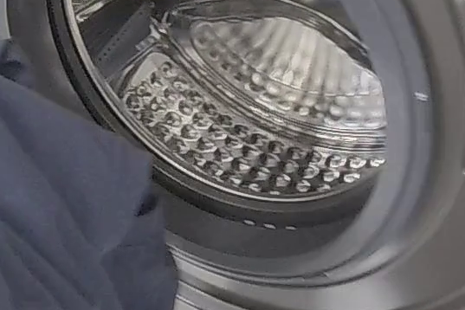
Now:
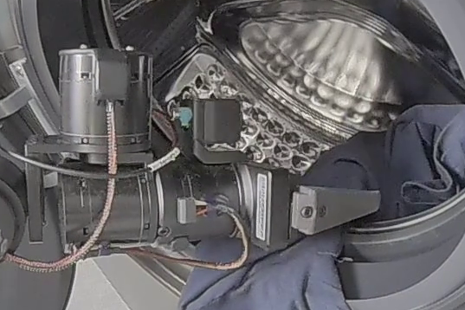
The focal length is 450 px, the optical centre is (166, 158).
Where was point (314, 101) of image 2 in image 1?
[263, 97]
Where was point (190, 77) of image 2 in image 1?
[146, 73]
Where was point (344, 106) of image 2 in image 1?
[291, 102]
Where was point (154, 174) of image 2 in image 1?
moved
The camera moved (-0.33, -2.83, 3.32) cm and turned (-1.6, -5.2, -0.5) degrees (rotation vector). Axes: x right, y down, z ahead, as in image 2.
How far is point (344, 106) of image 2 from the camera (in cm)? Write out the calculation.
Same point in image 1: (291, 102)
Lens distortion: too large to triangulate
Depth ≈ 51.7 cm
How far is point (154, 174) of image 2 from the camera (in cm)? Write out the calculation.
Same point in image 1: it moved, so can't triangulate
Depth ≈ 26.7 cm
